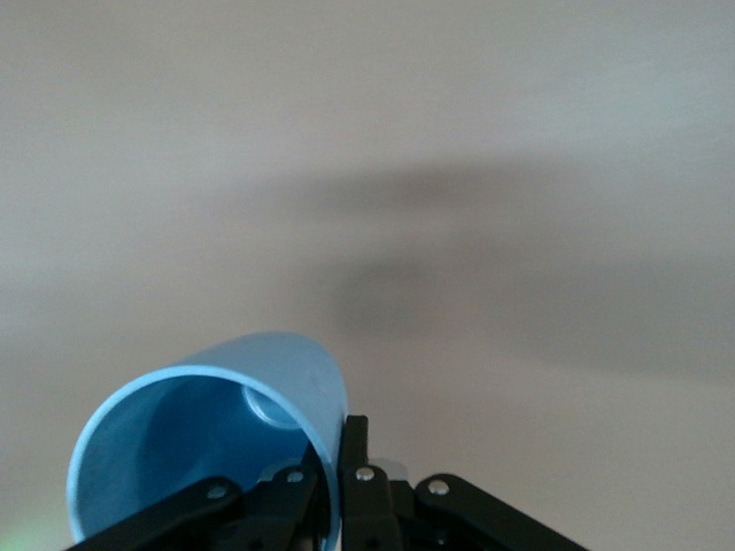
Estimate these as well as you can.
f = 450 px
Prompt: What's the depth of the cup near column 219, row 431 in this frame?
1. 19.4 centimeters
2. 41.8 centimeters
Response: 1

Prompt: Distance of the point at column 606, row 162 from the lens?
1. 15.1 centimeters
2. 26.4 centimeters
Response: 2

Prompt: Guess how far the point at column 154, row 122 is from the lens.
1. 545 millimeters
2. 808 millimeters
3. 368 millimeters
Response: 3

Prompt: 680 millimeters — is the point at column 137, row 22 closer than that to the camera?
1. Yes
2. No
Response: 1

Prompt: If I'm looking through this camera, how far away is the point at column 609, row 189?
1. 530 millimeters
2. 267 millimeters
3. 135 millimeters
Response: 2

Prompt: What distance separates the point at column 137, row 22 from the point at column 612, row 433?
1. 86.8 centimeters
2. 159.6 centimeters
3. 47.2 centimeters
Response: 3

